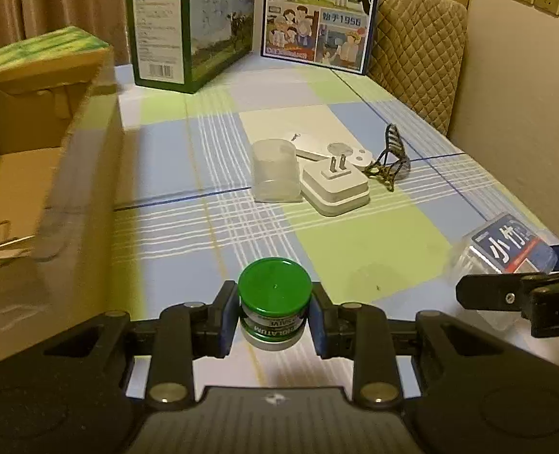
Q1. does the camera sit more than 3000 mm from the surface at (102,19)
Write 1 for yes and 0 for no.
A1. 0

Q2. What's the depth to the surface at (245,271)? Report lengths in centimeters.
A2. approx. 14.4 cm

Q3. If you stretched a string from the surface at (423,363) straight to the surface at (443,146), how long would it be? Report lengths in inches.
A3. approx. 18.9 in

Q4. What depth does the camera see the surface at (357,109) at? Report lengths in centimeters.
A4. approx. 54.9 cm

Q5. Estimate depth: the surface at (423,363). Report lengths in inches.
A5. approx. 3.3 in

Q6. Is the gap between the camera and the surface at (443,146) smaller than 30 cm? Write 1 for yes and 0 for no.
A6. 0

